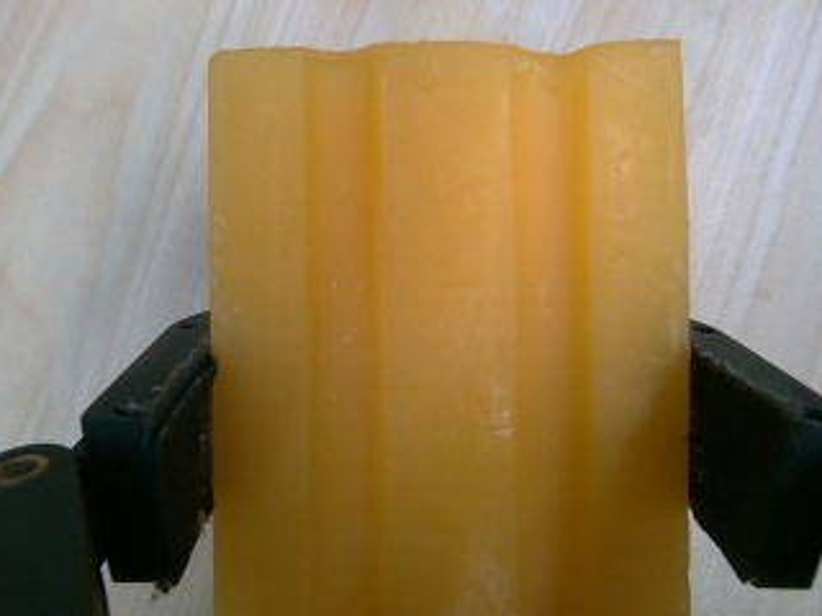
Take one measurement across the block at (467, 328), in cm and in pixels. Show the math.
Actual size: about 6.7 cm
Endpoints: (211, 328), (687, 328)
Apparent size = 687 - 211 = 476 px
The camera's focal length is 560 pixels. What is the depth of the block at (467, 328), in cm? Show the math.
Depth = focal length * actual size / apparent size = 560 * 6.7 / 476 = 7.9 cm
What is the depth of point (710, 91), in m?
0.133
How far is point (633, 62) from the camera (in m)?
0.078
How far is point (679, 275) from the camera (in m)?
0.078
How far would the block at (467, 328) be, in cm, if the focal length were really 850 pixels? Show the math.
Depth = focal length * actual size / apparent size = 850 * 6.7 / 476 = 12.0 cm
